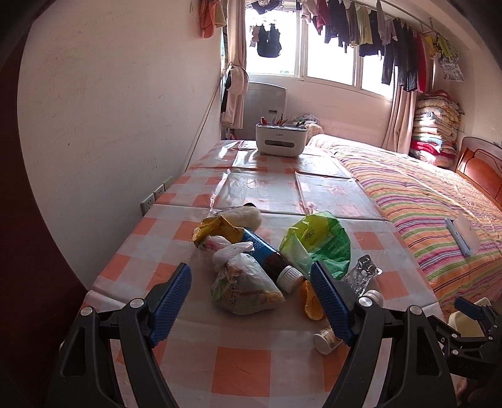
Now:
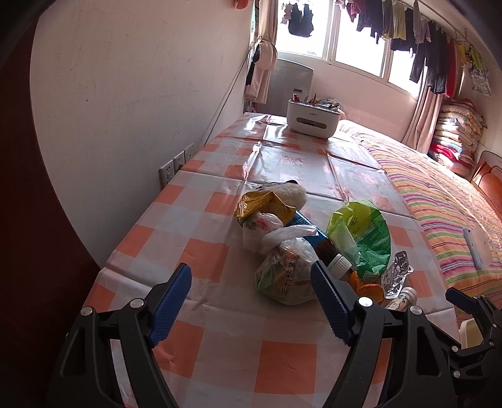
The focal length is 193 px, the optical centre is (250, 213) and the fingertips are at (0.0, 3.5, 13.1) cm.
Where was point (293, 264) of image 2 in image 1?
[236, 277]
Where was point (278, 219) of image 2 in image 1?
[226, 240]
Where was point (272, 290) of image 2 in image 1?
[222, 302]
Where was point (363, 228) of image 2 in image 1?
[320, 239]
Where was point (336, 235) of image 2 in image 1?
[288, 249]
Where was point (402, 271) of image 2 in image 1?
[369, 275]
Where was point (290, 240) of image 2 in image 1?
[235, 257]
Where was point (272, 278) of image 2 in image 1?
[221, 291]
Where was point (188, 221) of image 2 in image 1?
[159, 248]
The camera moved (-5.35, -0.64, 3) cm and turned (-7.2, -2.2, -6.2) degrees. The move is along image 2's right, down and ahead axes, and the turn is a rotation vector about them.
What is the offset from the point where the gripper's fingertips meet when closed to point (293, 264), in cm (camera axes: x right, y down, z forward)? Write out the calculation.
In image 1: (236, 277)
Lens distortion: small
Without the rotation = (236, 277) rotated by (7.2, 2.2, 6.2) degrees = (238, 250)
Parallax in x = 238 - 293 = -55 px
Pixels from centre = 238 - 250 = -12 px
Depth = (focal length · move right - pixels from centre · move ahead) / parallax = (193 · (-5.35) - (-12) · 3) / (-55) = (-1032.55 - (-36)) / (-55) = -996.55 / (-55) = 18.1 cm
Right of the camera ≈ 4.2 cm
Down from the camera ≈ 5.0 cm
From the fingertips = (right, down, depth) - fingertips = (4.2, 5.0, 18.1) - (0.0, 3.5, 13.1) = (4.2, 1.5, 5.0) cm
If I closed now, would that point be between the fingertips? no
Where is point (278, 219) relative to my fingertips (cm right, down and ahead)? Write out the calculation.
In image 1: (226, 240)
Lens distortion: small
Without the rotation = (226, 240) rotated by (7.2, 2.2, 6.2) degrees = (232, 213)
Parallax in x = 232 - 278 = -46 px
Pixels from centre = 232 - 250 = -18 px
Depth = (focal length · move right - pixels from centre · move ahead) / parallax = (193 · (-5.35) - (-18) · 3) / (-46) = (-1032.55 - (-54)) / (-46) = -978.55 / (-46) = 21.3 cm
Right of the camera = (x - centre x) · depth / focal length = (278 - 250) · 21.3 / 193 = 3.1 cm
Down from the camera = (y - centre y) · depth / focal length = (219 - 213) · 21.3 / 193 = 0.7 cm
From the fingertips = (right, down, depth) - fingertips = (3.1, 0.7, 21.3) - (0.0, 3.5, 13.1) = (3.1, -2.8, 8.2) cm
If I closed now, would that point be between the fingertips? no
